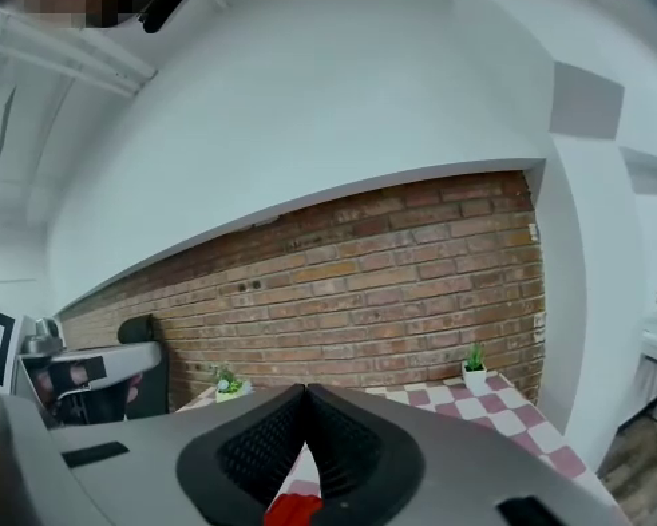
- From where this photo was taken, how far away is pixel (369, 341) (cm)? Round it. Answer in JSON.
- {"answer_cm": 66}
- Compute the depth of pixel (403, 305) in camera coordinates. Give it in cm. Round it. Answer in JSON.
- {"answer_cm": 64}
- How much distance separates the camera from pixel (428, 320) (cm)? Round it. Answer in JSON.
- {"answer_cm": 62}
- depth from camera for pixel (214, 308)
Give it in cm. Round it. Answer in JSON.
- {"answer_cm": 79}
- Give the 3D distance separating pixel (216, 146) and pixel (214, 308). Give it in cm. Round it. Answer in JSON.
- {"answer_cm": 67}
